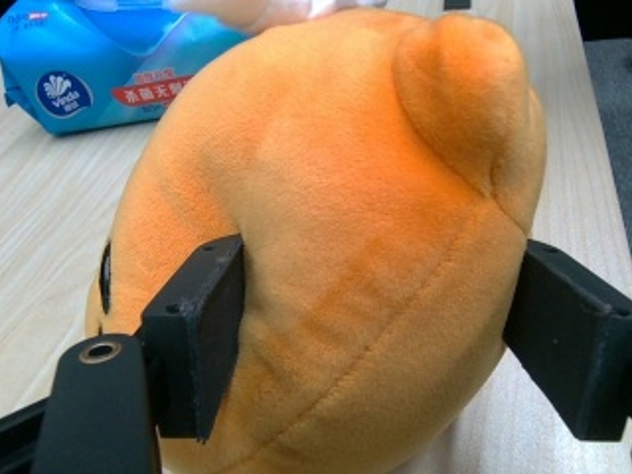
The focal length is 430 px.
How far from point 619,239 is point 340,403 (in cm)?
15.7

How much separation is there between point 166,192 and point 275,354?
0.137 feet

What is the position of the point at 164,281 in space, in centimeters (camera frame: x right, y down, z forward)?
(-3.2, 0.9, 9.2)

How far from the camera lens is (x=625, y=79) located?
4.004 ft

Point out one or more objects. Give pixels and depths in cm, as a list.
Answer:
- toy (342, 245): 7.6 cm

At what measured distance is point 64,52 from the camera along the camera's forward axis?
25.9 centimetres

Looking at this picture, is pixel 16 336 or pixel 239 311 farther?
pixel 16 336

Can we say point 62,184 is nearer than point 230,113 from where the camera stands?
No

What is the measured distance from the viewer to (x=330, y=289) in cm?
7.6

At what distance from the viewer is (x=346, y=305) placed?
0.076m

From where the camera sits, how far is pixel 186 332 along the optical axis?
2.52 inches

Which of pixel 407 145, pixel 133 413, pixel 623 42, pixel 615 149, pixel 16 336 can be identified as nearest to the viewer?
pixel 133 413

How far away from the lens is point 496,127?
0.225 ft

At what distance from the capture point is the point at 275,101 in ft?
0.273

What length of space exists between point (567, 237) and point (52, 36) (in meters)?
0.299

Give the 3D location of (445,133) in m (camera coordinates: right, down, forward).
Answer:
(0.022, -0.018, 0.072)

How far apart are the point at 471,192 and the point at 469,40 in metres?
0.025

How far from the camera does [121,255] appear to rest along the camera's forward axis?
0.317 feet
